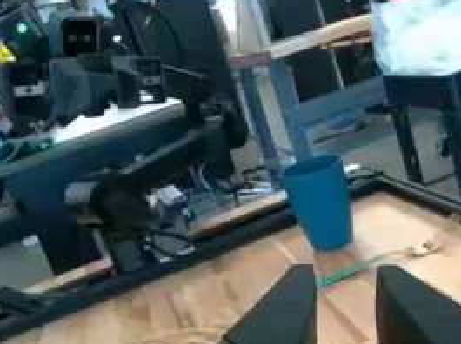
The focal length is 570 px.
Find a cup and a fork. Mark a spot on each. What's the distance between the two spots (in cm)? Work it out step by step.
Cup: at (312, 179), depth ~ 65.7 cm
Fork: at (421, 249), depth ~ 61.4 cm
Difference across the image ~ 14.0 cm
Depth difference = 65.7 - 61.4 = 4.3 cm
Distance = sqrt(difference across the image**2 + depth difference**2) = sqrt(14.0**2 + 4.3**2) = 14.6 cm
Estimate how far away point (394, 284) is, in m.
0.10
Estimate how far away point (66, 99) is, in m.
0.60
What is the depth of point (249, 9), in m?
3.44
